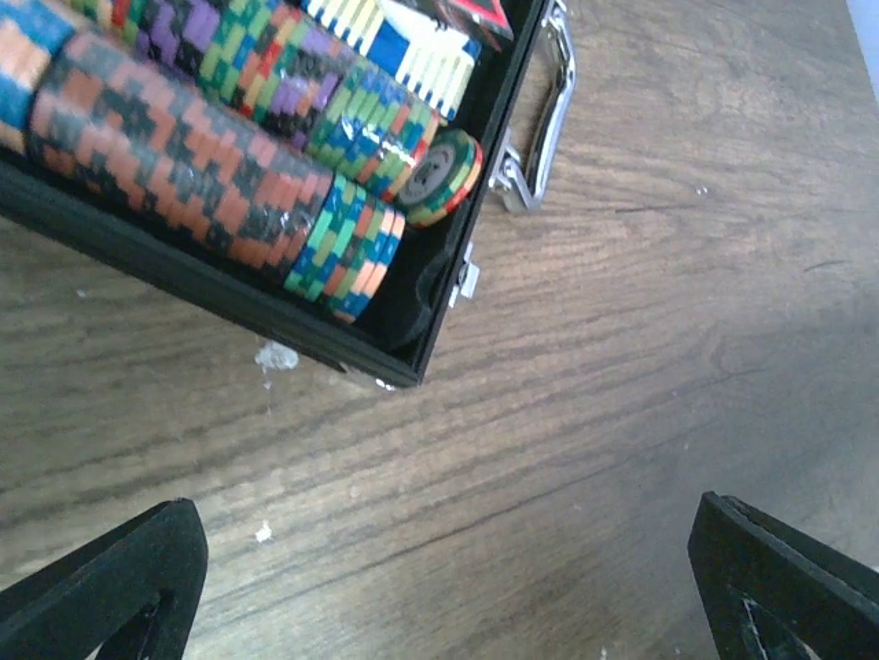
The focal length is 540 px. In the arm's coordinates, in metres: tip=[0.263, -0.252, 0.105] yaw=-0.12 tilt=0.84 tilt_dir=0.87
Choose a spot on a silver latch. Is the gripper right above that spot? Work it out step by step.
Silver latch: at (469, 275)
Spot straight below the gripper: (292, 501)
Offset right in the image ≈ 0.048 m
Offset up in the image ≈ 0.076 m
Image right, in the arm's axes = (cos(yaw), sin(yaw)) = (cos(-0.12), sin(-0.12)) = (0.993, -0.120)
Image up, in the arm's axes = (-sin(yaw), cos(yaw)) = (0.120, 0.993)
Move = offset right * image right + offset up * image up = 0.048 * (0.993, -0.120) + 0.076 * (0.120, 0.993) = (0.057, 0.070) m
Target = tip + move = (0.263, -0.252) + (0.057, 0.070) = (0.320, -0.182) m
Distance to move = sqrt(0.057^2 + 0.070^2) = 0.090 m
Lined up (within 0.02 m)? 0.090 >= 0.02, so no
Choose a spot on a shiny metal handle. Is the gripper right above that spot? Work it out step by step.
Shiny metal handle: at (523, 189)
Spot straight below the gripper: (292, 501)
Offset right in the image ≈ 0.084 m
Offset up in the image ≈ 0.125 m
Image right, in the arm's axes = (cos(yaw), sin(yaw)) = (cos(-0.12), sin(-0.12)) = (0.993, -0.120)
Image up, in the arm's axes = (-sin(yaw), cos(yaw)) = (0.120, 0.993)
Move = offset right * image right + offset up * image up = 0.084 * (0.993, -0.120) + 0.125 * (0.120, 0.993) = (0.098, 0.114) m
Target = tip + move = (0.263, -0.252) + (0.098, 0.114) = (0.361, -0.138) m
Distance to move = sqrt(0.098^2 + 0.114^2) = 0.150 m
Lined up (within 0.02 m)? 0.150 >= 0.02, so no
